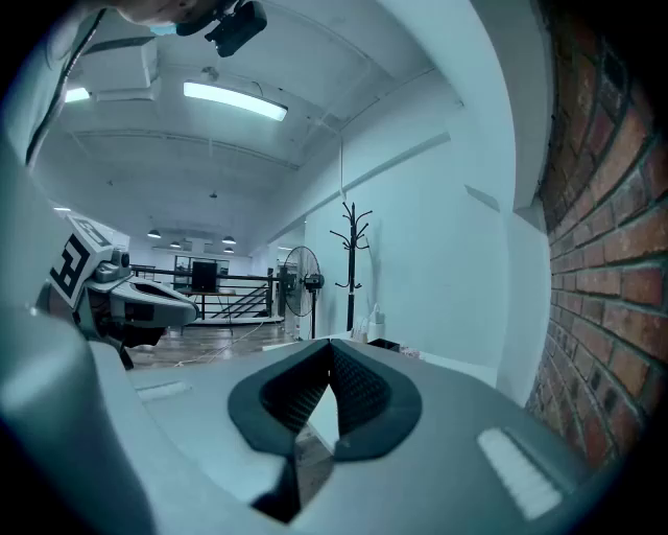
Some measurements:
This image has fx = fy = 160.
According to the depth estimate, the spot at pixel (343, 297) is 1.60 meters from the camera.
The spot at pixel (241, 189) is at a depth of 3.70 meters.
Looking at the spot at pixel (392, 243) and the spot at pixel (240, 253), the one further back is the spot at pixel (240, 253).
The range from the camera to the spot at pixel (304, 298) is 2.33 meters.
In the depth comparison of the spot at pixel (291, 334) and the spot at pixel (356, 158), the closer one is the spot at pixel (356, 158).
